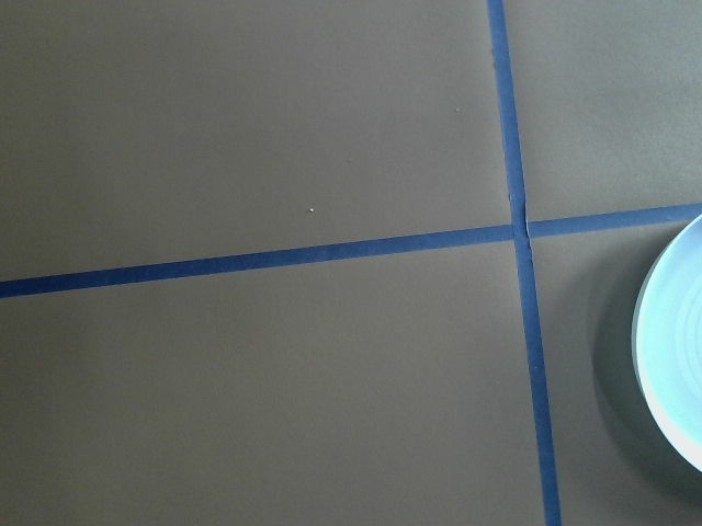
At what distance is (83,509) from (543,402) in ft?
0.952

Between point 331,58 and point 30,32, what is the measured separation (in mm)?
186

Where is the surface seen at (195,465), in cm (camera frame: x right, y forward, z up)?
(-9.5, 31.7, -11.8)

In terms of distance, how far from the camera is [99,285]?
0.317 metres

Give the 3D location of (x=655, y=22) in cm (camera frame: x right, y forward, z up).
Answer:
(19.0, 32.1, 15.6)

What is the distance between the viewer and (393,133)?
31.9 cm

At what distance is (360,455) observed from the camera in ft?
1.045

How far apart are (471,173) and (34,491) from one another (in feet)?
1.089

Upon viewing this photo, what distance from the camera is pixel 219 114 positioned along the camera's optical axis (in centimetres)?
31.8

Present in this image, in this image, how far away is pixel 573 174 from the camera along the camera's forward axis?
1.050 feet

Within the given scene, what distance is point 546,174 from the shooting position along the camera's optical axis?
0.320 metres

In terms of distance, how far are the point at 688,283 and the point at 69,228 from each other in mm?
379

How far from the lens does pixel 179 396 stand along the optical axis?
317mm

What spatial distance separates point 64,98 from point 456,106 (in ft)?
0.792

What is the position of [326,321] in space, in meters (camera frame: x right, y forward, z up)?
(-0.015, 0.318, -0.030)

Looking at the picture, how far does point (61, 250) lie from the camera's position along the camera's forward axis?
31.6 centimetres

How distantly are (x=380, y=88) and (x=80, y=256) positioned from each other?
211mm

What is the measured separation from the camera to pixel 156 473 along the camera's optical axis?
0.317m
